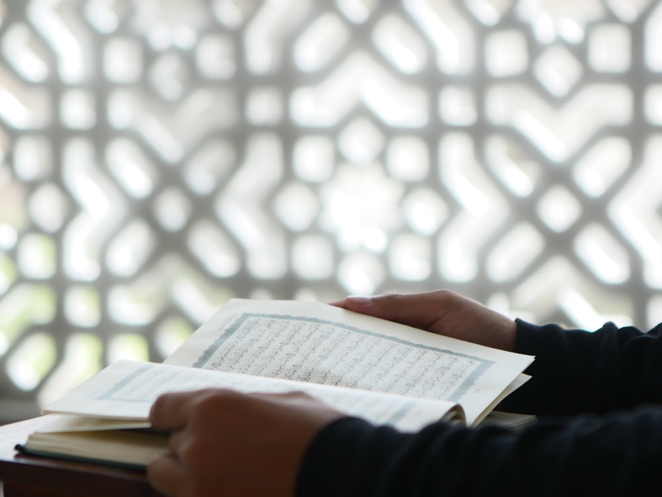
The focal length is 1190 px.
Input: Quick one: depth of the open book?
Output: around 0.824 meters
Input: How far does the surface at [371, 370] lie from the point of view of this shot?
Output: around 0.813 meters
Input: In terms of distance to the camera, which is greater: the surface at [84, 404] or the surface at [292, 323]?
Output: the surface at [292, 323]
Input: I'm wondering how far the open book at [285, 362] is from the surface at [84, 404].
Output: around 0.150 meters
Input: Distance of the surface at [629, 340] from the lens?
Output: around 0.867 meters
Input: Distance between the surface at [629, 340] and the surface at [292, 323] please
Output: around 0.245 meters
